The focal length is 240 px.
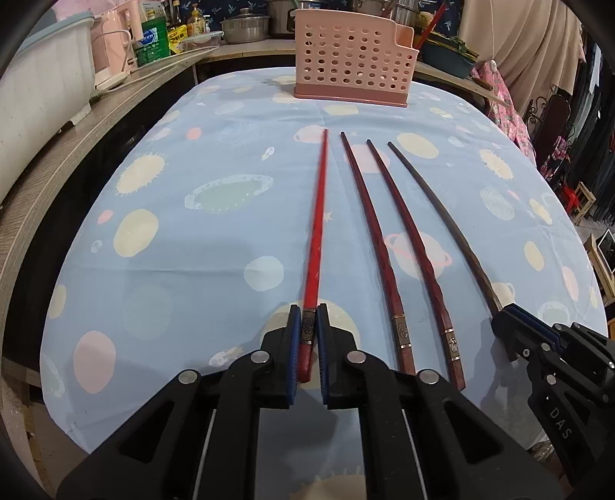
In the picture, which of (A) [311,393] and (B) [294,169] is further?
(B) [294,169]

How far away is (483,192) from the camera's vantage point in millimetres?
200

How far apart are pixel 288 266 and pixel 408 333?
0.082 m

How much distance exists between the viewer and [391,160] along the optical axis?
21.3cm

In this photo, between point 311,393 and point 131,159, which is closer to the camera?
point 311,393

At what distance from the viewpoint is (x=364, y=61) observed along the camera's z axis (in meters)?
0.250

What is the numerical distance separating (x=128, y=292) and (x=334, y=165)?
0.197m

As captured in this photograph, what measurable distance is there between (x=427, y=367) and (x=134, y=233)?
0.752 feet

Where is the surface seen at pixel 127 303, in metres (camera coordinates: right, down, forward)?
(-0.123, 0.037, 0.123)

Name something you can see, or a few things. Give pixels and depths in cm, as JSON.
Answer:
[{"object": "bright red chopstick", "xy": [319, 215], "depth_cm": 16.7}]

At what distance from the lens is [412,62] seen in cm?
24.7

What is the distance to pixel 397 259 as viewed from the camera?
0.494 feet

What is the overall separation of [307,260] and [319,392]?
0.079 m

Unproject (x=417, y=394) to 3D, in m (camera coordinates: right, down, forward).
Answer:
(0.036, 0.048, 0.061)

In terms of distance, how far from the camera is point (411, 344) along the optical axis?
11.9cm

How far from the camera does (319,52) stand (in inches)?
9.53

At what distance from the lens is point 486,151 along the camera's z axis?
0.837 ft

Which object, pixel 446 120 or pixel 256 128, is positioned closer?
pixel 256 128
